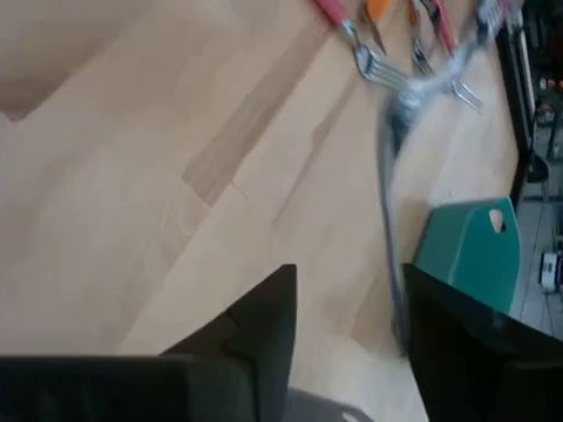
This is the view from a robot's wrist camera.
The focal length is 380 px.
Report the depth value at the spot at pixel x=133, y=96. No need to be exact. ~7 inches
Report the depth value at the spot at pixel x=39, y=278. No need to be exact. ~6 inches
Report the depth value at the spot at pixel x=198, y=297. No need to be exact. ~8 inches
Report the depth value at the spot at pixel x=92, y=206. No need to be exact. ~7 inches
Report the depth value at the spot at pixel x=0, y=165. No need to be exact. ~6 inches
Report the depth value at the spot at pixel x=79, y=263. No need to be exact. ~7 inches
